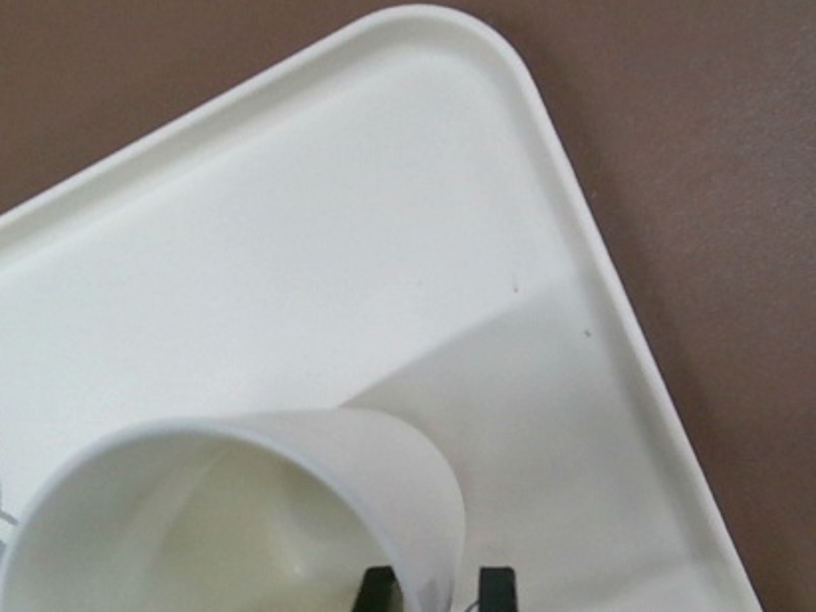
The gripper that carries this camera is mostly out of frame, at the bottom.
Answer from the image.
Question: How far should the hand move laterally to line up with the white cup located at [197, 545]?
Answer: 5.9 cm to the left.

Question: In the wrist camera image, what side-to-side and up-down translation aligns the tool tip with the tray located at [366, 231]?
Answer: 2.1 cm to the left, 8.0 cm up.

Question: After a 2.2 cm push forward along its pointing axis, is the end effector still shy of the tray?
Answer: Yes.

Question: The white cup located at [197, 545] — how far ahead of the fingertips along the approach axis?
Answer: 2.2 cm.

